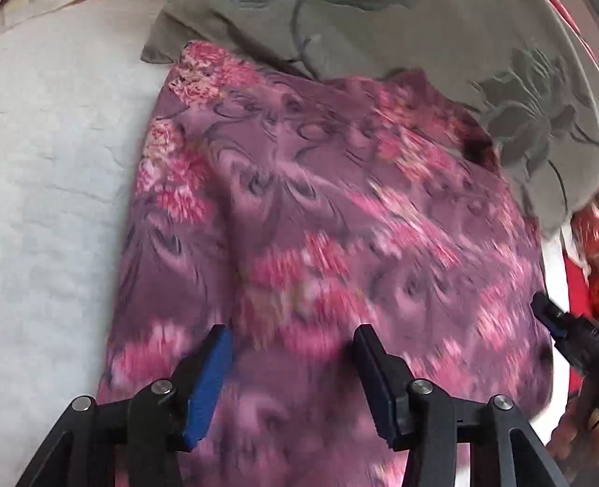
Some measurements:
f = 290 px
Operator: Distance of the surface at (226, 152) from the lens? A rough figure will do.
Robot: 129mm
Operator: Work out which of the surface at (179, 192) and the surface at (217, 17) is closer to the camera.
Robot: The surface at (179, 192)
Operator: I need to know: is the surface at (185, 246) over 50mm from the camera? Return a boolean.
Robot: True
Operator: Roughly how far is the surface at (145, 170) from the surface at (179, 192) in the actual scene? A rough figure will do.
Robot: 20mm
Operator: What distance is the surface at (295, 374) from the camera at? A rough figure will do.
Robot: 106mm
Operator: Estimate how far from the lens the surface at (151, 389) is. A rough figure will do.
Robot: 67mm
Operator: I'd like the distance from the camera to the surface at (145, 170). A rough figure will do.
Robot: 115mm
Operator: What distance separates the surface at (185, 246) from the surface at (226, 152)? A rough figure will do.
Robot: 50mm
